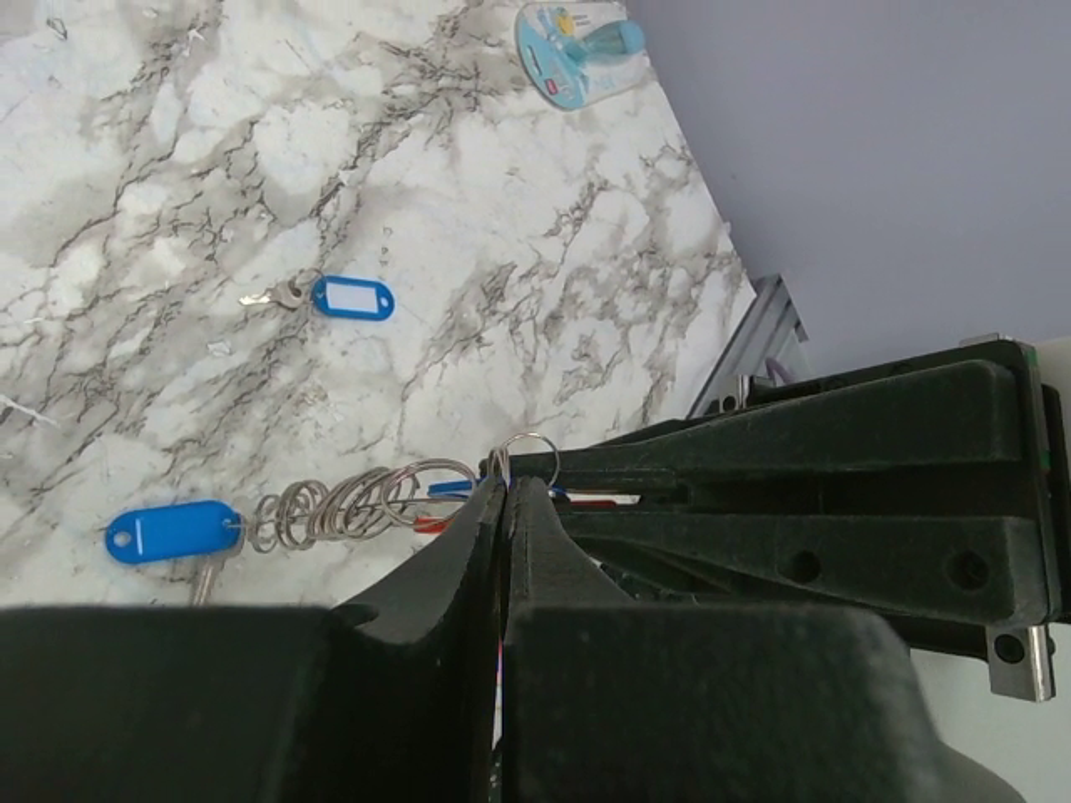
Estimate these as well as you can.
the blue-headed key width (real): 23 millimeters
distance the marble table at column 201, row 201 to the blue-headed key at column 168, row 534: 154 millimeters
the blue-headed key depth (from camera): 270 millimeters
